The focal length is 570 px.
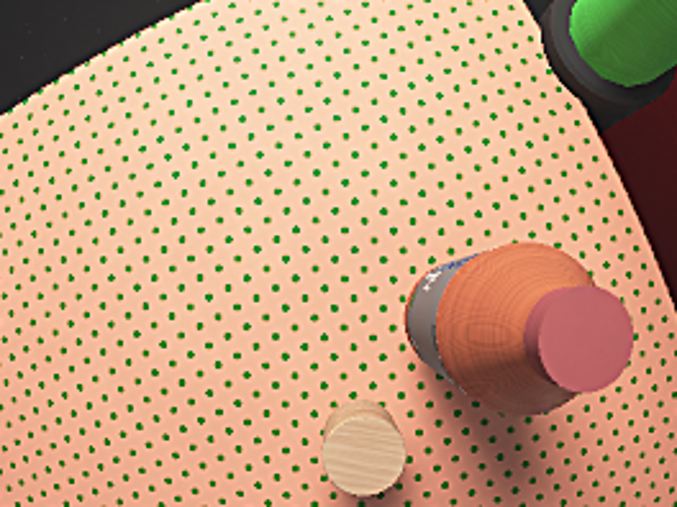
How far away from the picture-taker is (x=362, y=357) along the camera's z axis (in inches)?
12.17

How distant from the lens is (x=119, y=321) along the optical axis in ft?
1.016

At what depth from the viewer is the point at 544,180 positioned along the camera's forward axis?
317mm

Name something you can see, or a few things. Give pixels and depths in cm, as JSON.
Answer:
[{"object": "cylinder", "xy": [362, 449], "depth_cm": 26.0}, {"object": "bottle", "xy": [496, 323], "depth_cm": 17.4}]

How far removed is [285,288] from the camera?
0.312 m

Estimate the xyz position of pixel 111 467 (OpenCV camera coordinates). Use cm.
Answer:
(-13.6, 12.4, 30.3)

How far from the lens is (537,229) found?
31.5cm

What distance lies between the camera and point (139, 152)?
0.317 m

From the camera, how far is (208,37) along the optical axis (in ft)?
1.060

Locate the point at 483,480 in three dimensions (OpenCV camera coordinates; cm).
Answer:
(8.4, 13.0, 30.4)

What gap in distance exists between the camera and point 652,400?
1.010 feet
